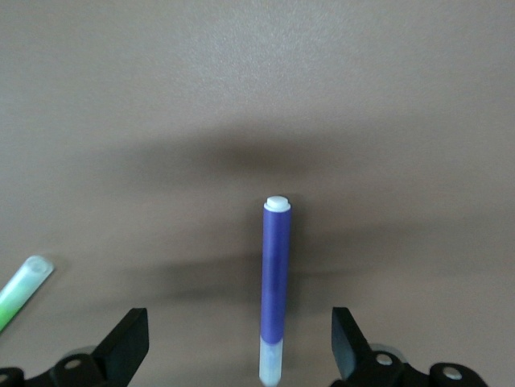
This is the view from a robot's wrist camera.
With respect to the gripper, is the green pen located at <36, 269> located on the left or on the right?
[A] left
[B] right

[A]

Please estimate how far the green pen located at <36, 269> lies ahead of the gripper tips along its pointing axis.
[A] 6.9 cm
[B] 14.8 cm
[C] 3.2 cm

[C]

